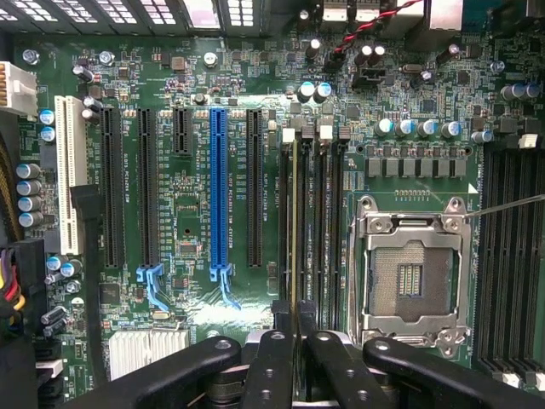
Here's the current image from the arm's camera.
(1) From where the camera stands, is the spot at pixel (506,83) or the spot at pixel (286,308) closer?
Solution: The spot at pixel (286,308)
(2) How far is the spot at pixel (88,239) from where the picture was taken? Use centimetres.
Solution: 18.2 cm
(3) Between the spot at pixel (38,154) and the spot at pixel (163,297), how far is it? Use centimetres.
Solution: 11.1 cm
